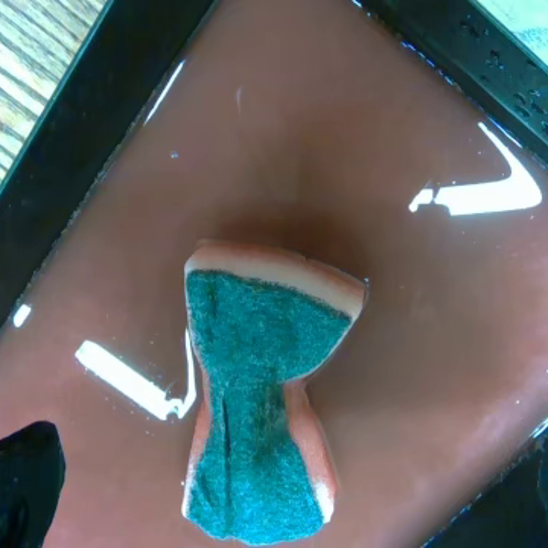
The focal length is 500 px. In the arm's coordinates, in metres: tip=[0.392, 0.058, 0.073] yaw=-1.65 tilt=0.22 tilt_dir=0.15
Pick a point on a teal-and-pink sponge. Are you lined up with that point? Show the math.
Teal-and-pink sponge: at (258, 398)
Spot straight below the gripper: (309, 351)
Gap right in the picture ≈ -0.015 m
Gap up in the picture ≈ -0.017 m
Picture right, in the arm's axes = (cos(yaw), sin(yaw)) = (cos(-1.65), sin(-1.65)) = (-0.079, -0.997)
Picture up, in the arm's axes = (-sin(yaw), cos(yaw)) = (0.997, -0.079)
Move = gap right × picture right + gap up × picture up = -0.015 × (-0.079, -0.997) + (-0.017) × (0.997, -0.079) = (-0.016, 0.016) m
Target = tip + move = (0.392, 0.058) + (-0.016, 0.016) = (0.376, 0.074) m
Distance to move = √((-0.016)² + 0.016²) = 0.023 m
Lined up (within 0.02 m)? 0.023 ≥ 0.02, so no
